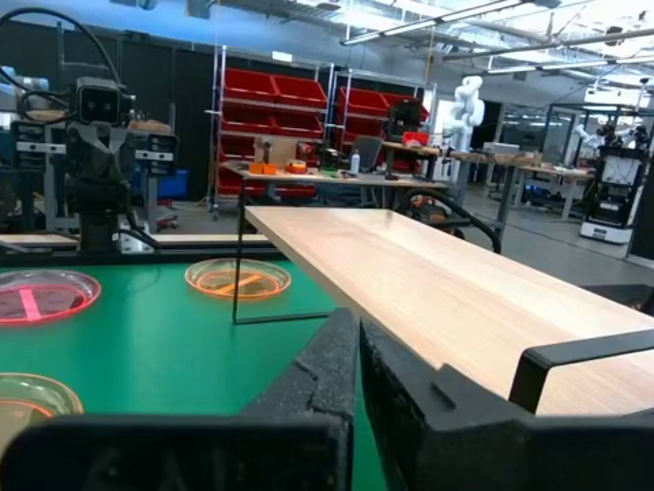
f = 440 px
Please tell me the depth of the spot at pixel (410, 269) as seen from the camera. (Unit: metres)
around 0.35 m
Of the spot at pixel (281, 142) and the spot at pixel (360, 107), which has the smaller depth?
the spot at pixel (281, 142)
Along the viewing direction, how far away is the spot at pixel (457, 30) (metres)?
around 5.13 m
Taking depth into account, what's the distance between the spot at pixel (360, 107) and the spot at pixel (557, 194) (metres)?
around 3.02 m
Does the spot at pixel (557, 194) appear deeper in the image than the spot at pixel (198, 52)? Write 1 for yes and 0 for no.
1
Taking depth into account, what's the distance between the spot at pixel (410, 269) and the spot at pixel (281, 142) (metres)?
around 3.11 m
